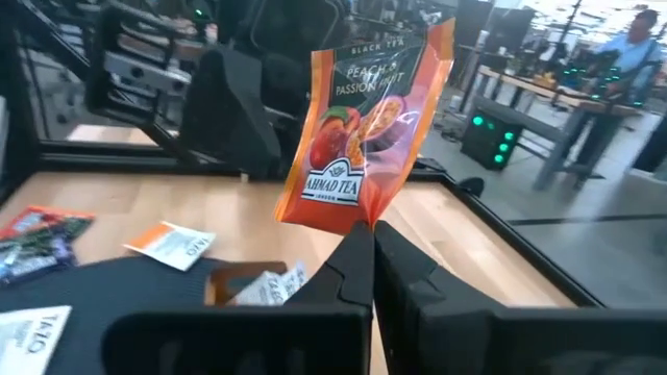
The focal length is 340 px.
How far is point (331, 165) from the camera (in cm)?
12.5
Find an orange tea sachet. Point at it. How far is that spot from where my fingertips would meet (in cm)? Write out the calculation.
Where the fingertips would meet: pixel (367, 245), depth ≈ 10.9 cm
Orange tea sachet: pixel (378, 79), depth ≈ 12.4 cm
Ahead = object depth - fingertip depth = 12.4 - 10.9 = 1.5 cm
Right of the fingertips ≈ 0.6 cm
Down from the fingertips ≈ -5.8 cm
Total distance = √(ahead² + right² + down²) = √(1.5² + 0.6² + (-5.8)²) = 6.0 cm
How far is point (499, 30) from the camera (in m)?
3.515
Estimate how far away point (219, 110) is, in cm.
17.8
